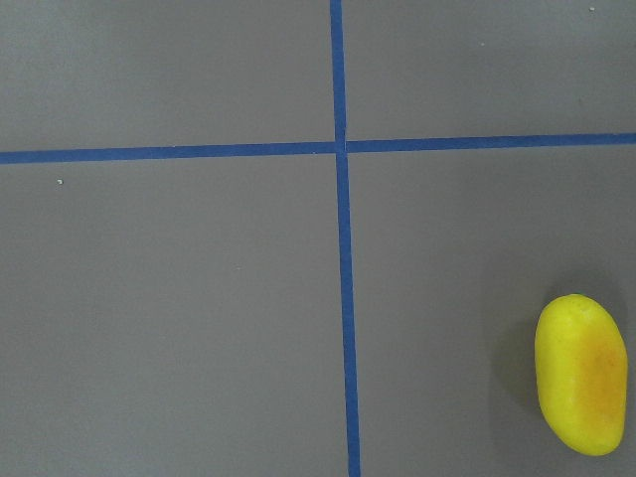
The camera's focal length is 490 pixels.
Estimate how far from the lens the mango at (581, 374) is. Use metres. 0.350 m
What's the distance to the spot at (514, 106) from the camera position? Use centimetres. 40.1 cm
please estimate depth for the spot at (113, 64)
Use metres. 0.388 m
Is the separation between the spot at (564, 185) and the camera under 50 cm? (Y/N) Y
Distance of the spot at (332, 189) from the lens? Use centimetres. 39.2 cm
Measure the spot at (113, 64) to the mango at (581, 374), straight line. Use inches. 17.0 in
